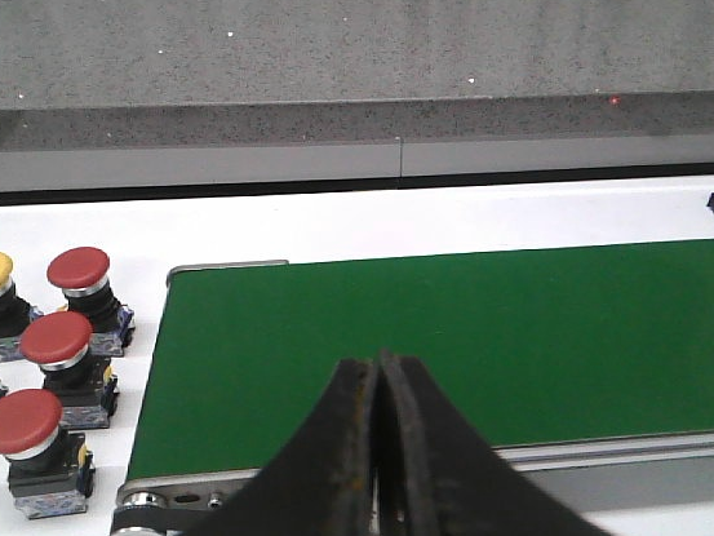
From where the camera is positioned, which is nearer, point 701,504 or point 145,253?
point 701,504

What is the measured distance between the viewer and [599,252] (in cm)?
42.8

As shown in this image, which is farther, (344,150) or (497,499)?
(344,150)

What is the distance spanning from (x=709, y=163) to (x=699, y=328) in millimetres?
321

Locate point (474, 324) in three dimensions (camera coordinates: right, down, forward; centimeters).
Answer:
(7.1, 3.4, 38.0)

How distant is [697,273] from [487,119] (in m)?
0.23

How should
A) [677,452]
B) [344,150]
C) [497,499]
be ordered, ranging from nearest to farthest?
[497,499]
[677,452]
[344,150]

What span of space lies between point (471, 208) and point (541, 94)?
115 mm

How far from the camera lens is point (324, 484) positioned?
0.07 m

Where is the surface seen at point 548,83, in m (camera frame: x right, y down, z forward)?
(0.170, -0.164, 0.558)

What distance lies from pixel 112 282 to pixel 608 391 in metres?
0.38

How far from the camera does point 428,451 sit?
0.08m

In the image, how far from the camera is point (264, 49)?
62.1 centimetres

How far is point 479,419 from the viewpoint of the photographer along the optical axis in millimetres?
332

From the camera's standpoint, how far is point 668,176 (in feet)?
2.03

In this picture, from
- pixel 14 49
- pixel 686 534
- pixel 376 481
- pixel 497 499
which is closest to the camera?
pixel 497 499

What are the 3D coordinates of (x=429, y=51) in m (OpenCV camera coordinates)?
(0.071, -0.212, 0.615)

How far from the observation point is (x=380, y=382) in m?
0.11

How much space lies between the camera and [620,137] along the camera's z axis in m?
0.59

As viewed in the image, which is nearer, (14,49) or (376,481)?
(376,481)

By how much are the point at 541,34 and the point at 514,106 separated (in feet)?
0.47

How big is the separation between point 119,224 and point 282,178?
0.15 meters

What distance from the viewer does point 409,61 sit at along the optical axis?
23.50 inches
